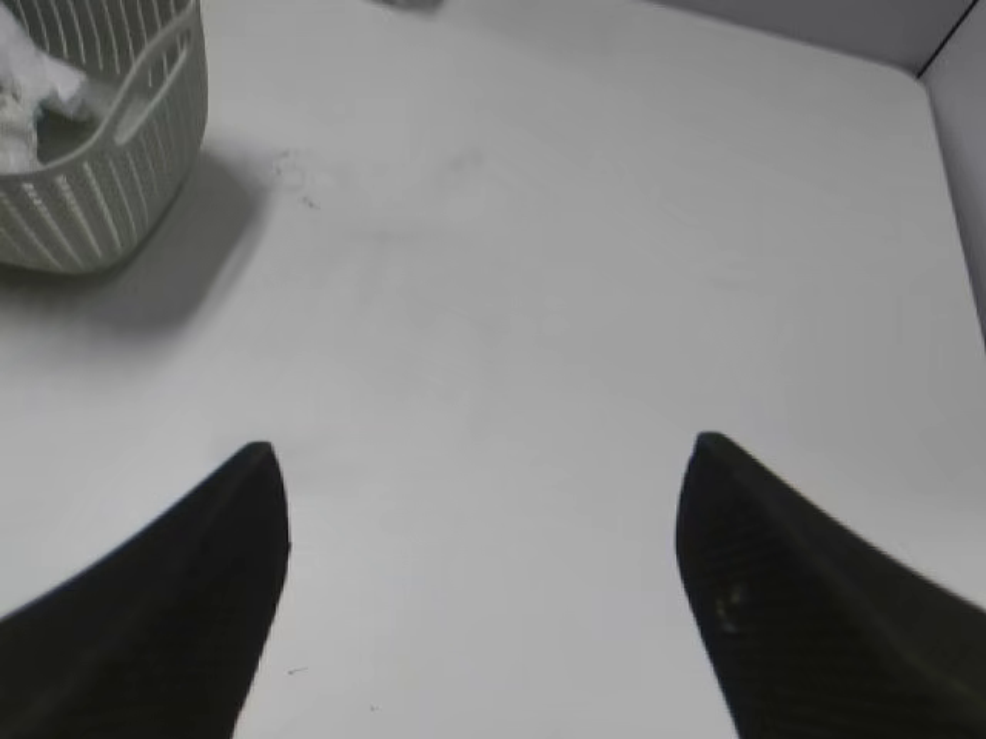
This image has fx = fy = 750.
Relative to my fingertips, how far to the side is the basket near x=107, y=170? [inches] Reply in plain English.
The arm's lateral step to align the jaws with the basket near x=107, y=170 is 6.5 inches to the left.
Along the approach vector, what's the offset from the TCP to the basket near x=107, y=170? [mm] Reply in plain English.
Only counting the approach direction, the basket near x=107, y=170 is forward of the fingertip plane by 245 millimetres.
